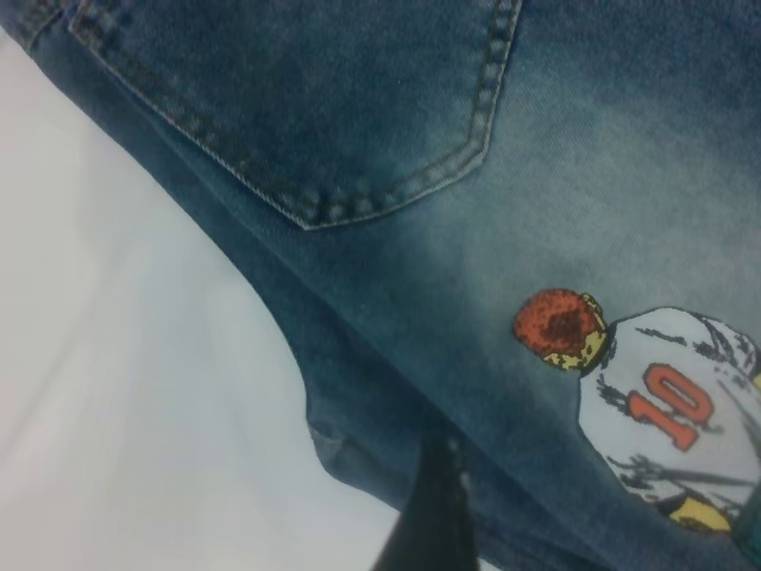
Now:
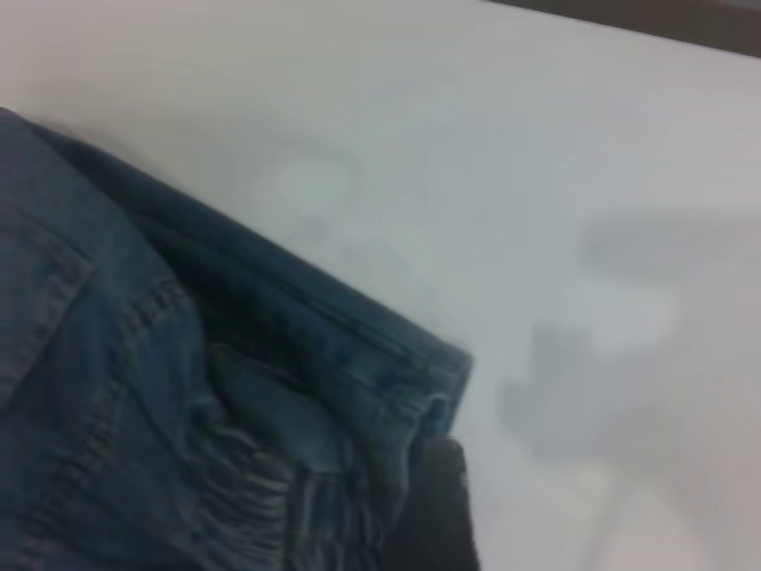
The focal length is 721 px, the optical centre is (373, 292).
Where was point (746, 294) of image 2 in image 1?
out of view
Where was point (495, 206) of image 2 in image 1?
out of view
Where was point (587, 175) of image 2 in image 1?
out of view
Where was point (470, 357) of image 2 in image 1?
out of view
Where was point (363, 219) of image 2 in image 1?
out of view
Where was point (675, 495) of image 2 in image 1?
out of view
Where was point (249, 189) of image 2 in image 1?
out of view
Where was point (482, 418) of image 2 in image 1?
out of view
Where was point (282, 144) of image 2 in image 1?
out of view
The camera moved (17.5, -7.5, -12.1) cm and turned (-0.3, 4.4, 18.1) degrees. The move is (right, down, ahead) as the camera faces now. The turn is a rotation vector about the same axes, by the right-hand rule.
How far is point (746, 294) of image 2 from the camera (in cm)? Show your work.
Match in image 1: out of view, so can't triangulate
Depth by eye ≈ 31.8 cm
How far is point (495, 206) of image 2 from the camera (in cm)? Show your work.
Match in image 1: out of view, so can't triangulate
Depth by eye ≈ 34.4 cm
